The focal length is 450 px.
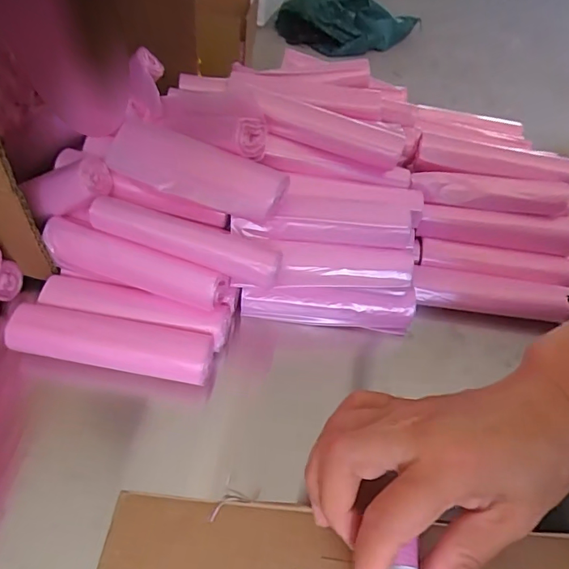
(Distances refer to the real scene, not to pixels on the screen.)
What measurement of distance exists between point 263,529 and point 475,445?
111 mm

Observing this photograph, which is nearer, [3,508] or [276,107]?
[3,508]

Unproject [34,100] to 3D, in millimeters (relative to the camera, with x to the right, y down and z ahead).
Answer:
(-254, -187, 460)

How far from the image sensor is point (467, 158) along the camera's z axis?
1.167 ft

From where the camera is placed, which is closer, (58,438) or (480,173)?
(58,438)

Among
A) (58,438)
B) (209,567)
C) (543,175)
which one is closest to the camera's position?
(209,567)

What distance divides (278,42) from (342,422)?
2389mm

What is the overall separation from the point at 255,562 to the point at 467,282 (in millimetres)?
237

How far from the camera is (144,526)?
221 mm

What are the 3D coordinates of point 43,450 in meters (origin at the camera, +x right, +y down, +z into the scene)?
(-0.133, 0.092, 0.250)

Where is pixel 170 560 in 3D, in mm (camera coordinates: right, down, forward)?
(-53, 129, 213)

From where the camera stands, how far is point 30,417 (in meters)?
0.265

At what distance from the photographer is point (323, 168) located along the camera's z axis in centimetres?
33.2

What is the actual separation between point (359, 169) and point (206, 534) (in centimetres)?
25.1

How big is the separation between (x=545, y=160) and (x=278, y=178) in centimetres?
21.9

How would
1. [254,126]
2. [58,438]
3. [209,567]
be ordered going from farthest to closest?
[254,126] > [58,438] > [209,567]

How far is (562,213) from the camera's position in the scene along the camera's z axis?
1.125ft

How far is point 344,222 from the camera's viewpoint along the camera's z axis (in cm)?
30.1

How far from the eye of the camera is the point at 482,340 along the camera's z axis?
327 mm

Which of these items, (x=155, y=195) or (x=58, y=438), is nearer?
(x=58, y=438)

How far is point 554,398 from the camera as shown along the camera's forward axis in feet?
0.687

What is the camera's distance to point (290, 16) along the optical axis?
7.114 feet

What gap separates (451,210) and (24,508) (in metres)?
0.333
